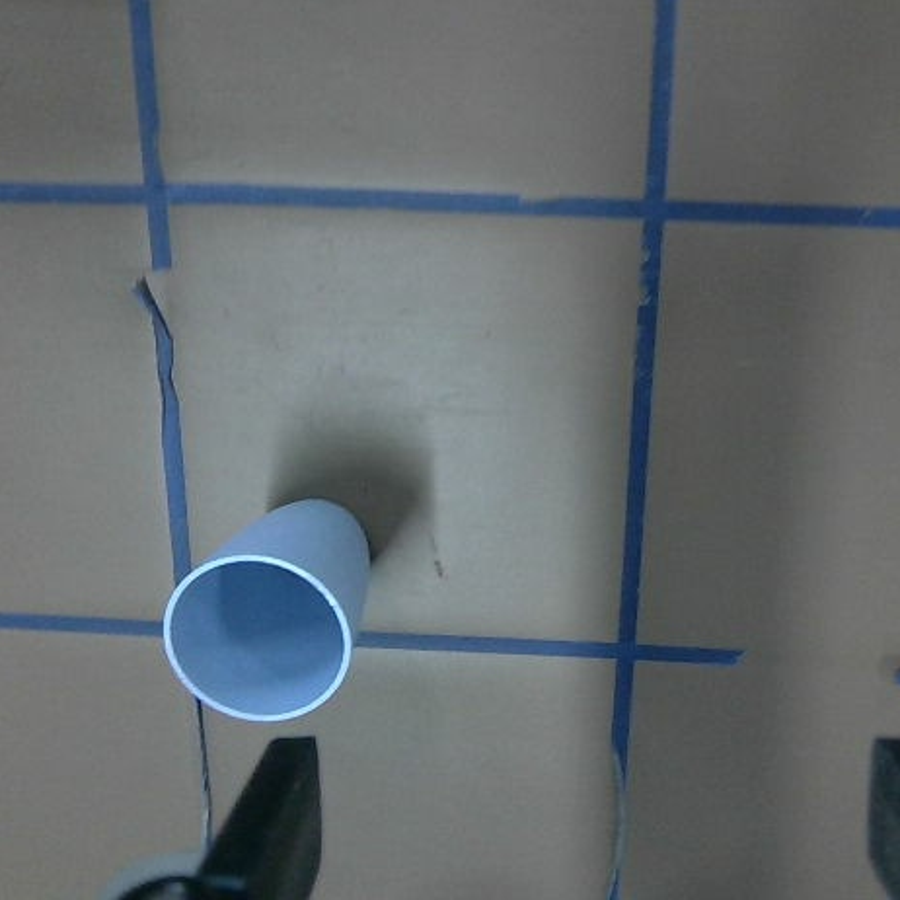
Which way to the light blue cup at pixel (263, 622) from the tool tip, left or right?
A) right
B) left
B)
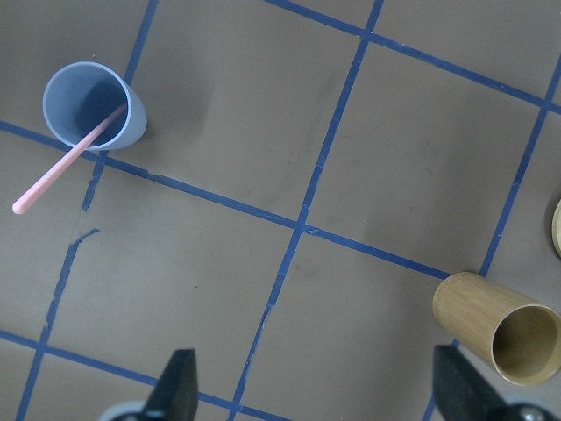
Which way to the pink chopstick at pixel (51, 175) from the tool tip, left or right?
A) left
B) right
A)
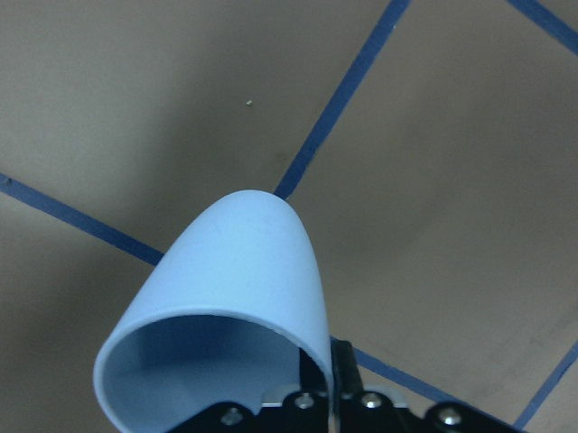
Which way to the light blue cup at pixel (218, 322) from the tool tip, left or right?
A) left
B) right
A)
